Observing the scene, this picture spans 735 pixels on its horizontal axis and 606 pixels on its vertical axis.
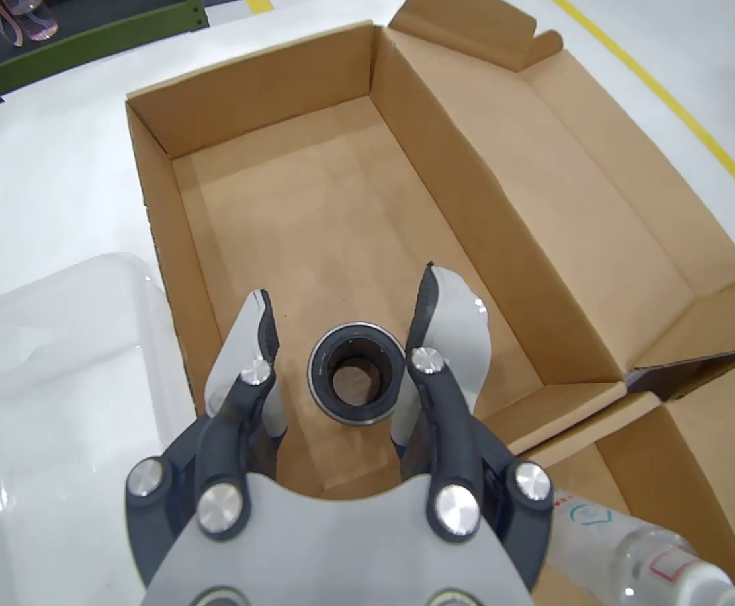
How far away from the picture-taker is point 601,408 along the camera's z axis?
162 millimetres

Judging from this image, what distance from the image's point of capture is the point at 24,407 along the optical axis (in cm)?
20.8

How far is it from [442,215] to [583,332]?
0.451 feet

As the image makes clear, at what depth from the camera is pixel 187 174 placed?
270 mm

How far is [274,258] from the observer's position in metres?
0.25

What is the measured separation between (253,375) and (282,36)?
41.2 cm

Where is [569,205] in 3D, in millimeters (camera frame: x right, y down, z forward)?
(144, -70, 227)

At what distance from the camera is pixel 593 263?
20.2 cm

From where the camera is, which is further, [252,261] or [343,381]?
[252,261]

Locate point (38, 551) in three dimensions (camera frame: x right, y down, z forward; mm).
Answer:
(-220, 168, 182)

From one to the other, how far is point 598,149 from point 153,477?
43.6 cm

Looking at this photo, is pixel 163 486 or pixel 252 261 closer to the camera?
pixel 163 486

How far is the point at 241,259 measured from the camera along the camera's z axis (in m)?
0.25

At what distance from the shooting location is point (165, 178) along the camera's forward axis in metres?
0.24

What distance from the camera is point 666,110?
4.140 feet

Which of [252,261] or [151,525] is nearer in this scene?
[151,525]

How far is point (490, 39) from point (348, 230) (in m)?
0.25
